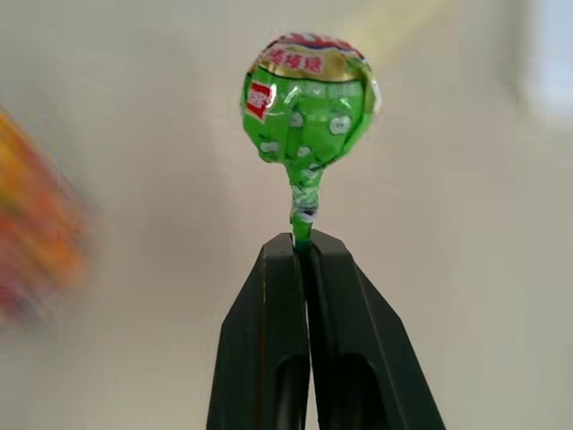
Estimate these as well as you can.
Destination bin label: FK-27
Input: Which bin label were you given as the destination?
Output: The destination bin label is FK-27.
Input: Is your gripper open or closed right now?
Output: Closed, or nearly so
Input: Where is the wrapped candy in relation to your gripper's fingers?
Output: The wrapped candy is at the tips of the gripper's fingers.
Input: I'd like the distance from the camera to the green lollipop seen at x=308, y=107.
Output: Approximately 76 mm.
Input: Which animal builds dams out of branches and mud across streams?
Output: The beaver
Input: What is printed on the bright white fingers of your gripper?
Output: The fingers are black, not white
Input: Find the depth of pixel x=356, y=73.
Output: Roughly 78 mm.
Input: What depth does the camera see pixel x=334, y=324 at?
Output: It's 62 mm away.
